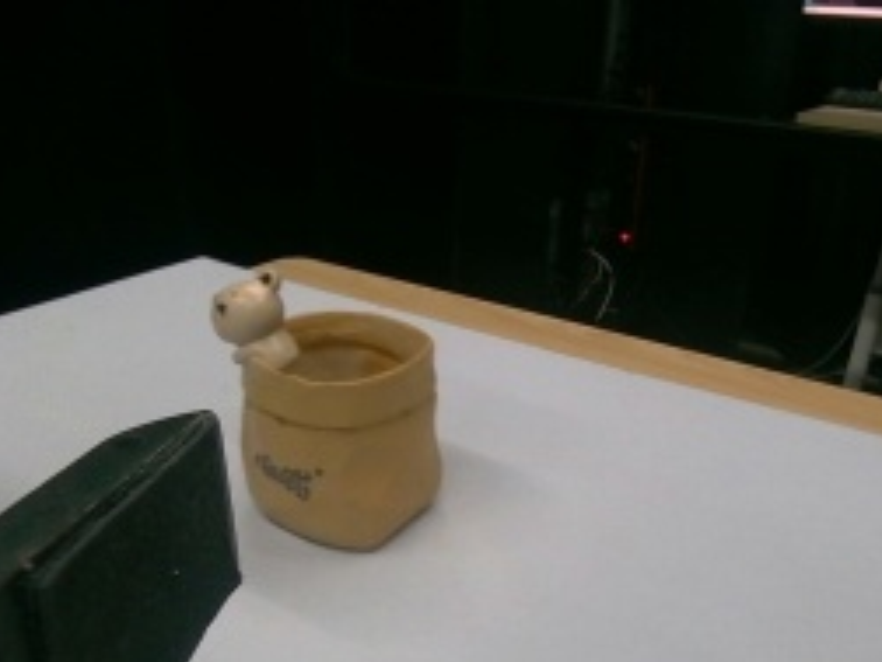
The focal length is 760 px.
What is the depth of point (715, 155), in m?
1.609
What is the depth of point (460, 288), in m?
1.538
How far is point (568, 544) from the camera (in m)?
0.318
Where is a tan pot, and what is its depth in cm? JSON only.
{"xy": [341, 464], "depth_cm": 28.7}
